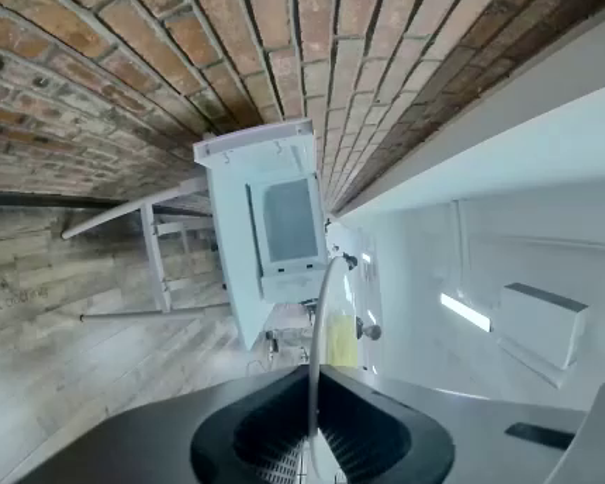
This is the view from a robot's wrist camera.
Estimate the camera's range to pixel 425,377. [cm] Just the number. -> 336.2
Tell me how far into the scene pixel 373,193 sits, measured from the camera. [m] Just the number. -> 1.527
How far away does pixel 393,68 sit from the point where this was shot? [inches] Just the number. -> 14.4
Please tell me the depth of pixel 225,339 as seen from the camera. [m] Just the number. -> 1.767
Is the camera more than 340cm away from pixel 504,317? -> no
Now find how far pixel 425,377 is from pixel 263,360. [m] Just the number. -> 3.273
